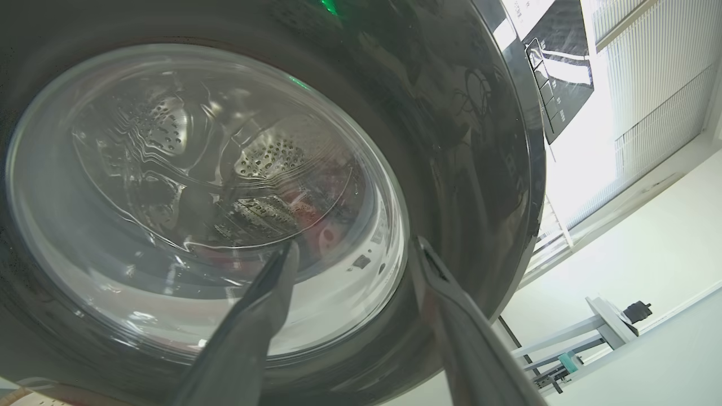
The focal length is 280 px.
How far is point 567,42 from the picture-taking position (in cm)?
24.2

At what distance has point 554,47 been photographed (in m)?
0.236

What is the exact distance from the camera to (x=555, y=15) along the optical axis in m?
0.219

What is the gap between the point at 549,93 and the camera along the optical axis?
269mm

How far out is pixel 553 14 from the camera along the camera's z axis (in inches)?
8.58

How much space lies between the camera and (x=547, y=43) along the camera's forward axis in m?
0.231
